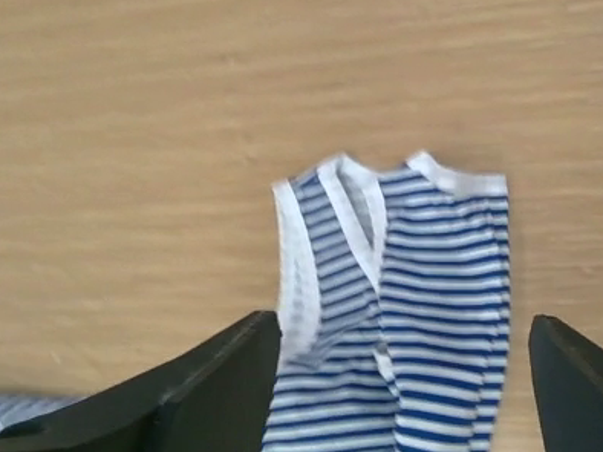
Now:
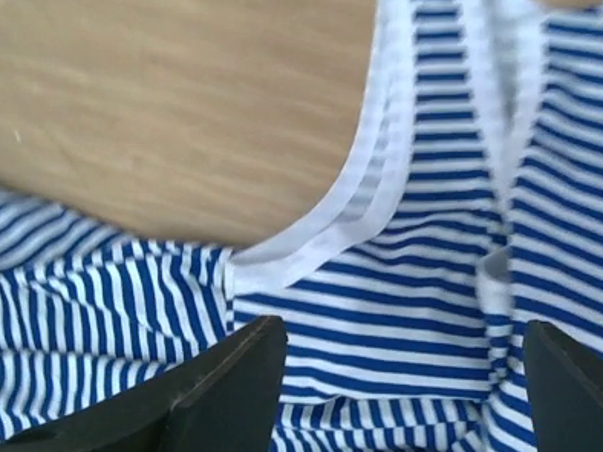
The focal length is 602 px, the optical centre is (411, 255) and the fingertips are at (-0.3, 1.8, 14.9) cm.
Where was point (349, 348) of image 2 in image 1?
[301, 432]
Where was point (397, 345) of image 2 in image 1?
[333, 421]
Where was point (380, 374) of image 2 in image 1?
[326, 445]
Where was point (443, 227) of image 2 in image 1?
[350, 333]
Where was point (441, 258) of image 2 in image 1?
[352, 354]
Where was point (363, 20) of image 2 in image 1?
[270, 215]
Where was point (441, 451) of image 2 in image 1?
out of view
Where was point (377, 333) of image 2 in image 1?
[318, 416]
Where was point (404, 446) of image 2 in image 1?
out of view
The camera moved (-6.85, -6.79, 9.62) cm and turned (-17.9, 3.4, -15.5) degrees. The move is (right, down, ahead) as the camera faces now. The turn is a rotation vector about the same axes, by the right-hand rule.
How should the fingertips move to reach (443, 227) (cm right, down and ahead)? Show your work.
Same point in image 1: (350, 333)
Lens distortion: small
Without the rotation = (350, 333) rotated by (17.9, -3.4, 15.5) degrees = (320, 121)
Shift in x = 320 - 443 = -123 px
Pixels from centre = 320 - 411 = -91 px
Depth = (focal length × move right - pixels from centre × move ahead) / shift = (602 × (-6.85) - (-91) × 9.62) / (-123) = (-4123.7 - (-875.42)) / (-123) = -3248.28 / (-123) = 26.4 cm
Right of the camera = (x - centre x) × depth / focal length = (443 - 411) × 26.4 / 602 = 1.4 cm
Down from the camera = (y - centre y) × depth / focal length = (227 - 255) × 26.4 / 602 = -1.2 cm
From the fingertips = (right, down, depth) - fingertips = (1.4, -1.2, 26.4) - (-0.3, 1.8, 14.9) = (1.7, -3.0, 11.5) cm
Would closing now pinch that exact spot? no
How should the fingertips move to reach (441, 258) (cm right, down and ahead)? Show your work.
Same point in image 1: (352, 354)
Lens distortion: small
Without the rotation = (352, 354) rotated by (17.9, -3.4, 15.5) degrees = (317, 142)
Shift in x = 317 - 441 = -124 px
Pixels from centre = 317 - 411 = -94 px
Depth = (focal length × move right - pixels from centre × move ahead) / shift = (602 × (-6.85) - (-94) × 9.62) / (-124) = (-4123.7 - (-904.28)) / (-124) = -3219.42 / (-124) = 26.0 cm
Right of the camera = (x - centre x) × depth / focal length = (441 - 411) × 26.0 / 602 = 1.3 cm
Down from the camera = (y - centre y) × depth / focal length = (258 - 255) × 26.0 / 602 = 0.1 cm
From the fingertips = (right, down, depth) - fingertips = (1.3, 0.1, 26.0) - (-0.3, 1.8, 14.9) = (1.6, -1.7, 11.1) cm
Would closing now pinch that exact spot? no
